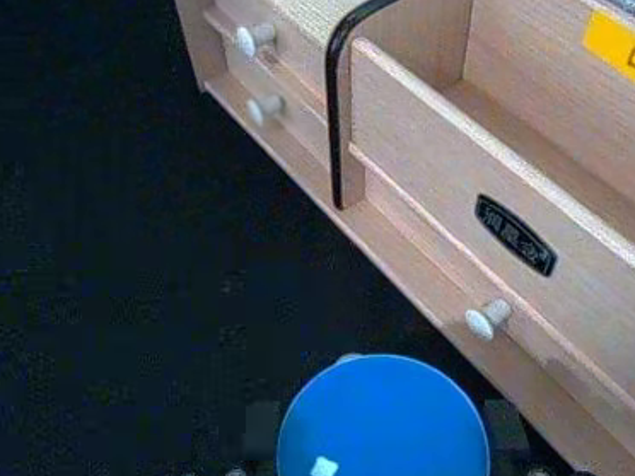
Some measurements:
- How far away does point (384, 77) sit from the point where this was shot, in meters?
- roughly 0.210 m
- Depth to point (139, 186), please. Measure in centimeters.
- roughly 30.2 cm
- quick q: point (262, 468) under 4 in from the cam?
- no
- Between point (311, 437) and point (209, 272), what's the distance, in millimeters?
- roughly 127 mm
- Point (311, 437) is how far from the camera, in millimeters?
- roughly 158 mm
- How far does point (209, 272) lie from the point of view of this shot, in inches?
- roughly 10.7 in
